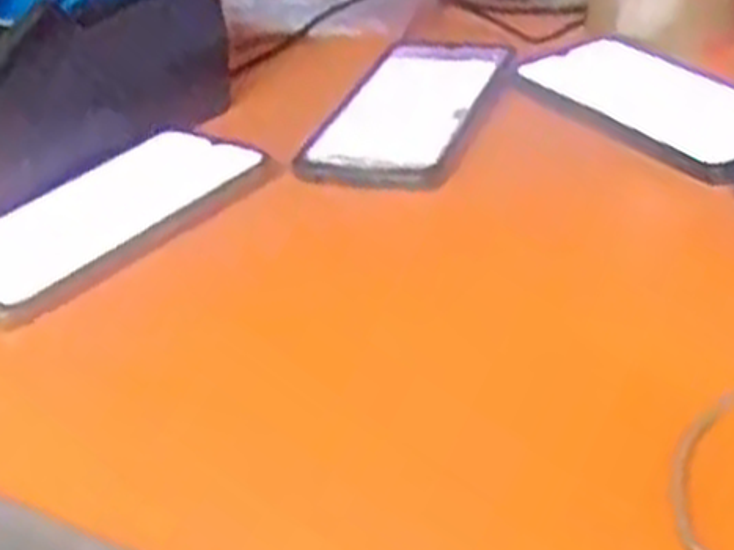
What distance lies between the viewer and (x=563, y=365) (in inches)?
25.96

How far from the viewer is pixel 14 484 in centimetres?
56.7

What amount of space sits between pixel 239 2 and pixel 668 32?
28.0cm

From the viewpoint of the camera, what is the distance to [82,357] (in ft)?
1.835

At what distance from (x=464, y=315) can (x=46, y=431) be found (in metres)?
0.223

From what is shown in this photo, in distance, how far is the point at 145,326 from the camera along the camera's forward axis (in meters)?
0.576

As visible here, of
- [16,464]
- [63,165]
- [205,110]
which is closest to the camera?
[16,464]

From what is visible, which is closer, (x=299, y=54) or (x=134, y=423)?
(x=134, y=423)

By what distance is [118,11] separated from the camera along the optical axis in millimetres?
620

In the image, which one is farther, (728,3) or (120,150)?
(728,3)

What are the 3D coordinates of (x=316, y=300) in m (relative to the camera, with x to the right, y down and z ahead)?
(-0.025, 0.013, 0.626)

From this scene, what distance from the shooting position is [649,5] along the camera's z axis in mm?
733

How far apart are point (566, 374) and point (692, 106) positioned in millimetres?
197

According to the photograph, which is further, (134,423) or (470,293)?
(470,293)

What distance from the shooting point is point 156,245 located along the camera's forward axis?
22.75 inches

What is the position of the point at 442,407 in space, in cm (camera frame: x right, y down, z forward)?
(4.0, 7.0, 65.1)

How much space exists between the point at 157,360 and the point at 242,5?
12.56 inches

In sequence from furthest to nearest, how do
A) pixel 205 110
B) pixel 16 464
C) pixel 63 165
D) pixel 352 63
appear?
pixel 352 63 > pixel 205 110 > pixel 63 165 > pixel 16 464

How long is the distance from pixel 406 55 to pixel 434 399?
0.708 ft

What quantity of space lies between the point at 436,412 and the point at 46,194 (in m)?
0.226

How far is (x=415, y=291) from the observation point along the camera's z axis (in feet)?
2.133

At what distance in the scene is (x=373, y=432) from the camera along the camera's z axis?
2.105ft

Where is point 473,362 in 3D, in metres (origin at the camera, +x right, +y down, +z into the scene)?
(0.057, 0.047, 0.658)
